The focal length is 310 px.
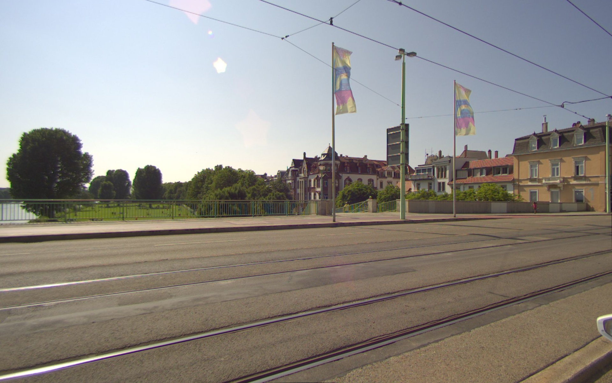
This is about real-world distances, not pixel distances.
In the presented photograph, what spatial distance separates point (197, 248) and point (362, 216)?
1321 centimetres

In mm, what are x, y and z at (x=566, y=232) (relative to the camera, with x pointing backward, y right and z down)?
(-12750, 10477, 1517)

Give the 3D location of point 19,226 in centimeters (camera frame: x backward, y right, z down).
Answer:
(-1227, -1129, 123)

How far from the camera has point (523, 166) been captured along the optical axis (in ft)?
156

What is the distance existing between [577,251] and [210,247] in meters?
9.87

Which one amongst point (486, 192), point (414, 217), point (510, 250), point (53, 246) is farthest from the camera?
point (486, 192)

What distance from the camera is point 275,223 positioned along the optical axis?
15.5m

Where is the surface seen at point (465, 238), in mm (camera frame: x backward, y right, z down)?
(-10720, 5366, 1457)

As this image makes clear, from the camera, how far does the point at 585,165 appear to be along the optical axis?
40.5m

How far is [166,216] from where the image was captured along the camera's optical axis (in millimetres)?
17812

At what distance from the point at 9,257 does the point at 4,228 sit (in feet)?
20.8

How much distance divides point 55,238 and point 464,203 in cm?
3114

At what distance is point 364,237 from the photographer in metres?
11.5

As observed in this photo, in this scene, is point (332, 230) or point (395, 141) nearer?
point (332, 230)

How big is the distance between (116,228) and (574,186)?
51.8m

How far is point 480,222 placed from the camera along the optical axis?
18203mm

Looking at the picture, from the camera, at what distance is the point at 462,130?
76.9 feet

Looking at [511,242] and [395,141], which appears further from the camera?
[395,141]

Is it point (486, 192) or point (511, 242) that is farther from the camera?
point (486, 192)

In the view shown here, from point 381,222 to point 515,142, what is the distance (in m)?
42.5

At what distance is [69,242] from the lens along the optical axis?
10.0m

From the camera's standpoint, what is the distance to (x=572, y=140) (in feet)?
137

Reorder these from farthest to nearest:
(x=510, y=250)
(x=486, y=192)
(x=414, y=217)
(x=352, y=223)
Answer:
1. (x=486, y=192)
2. (x=414, y=217)
3. (x=352, y=223)
4. (x=510, y=250)
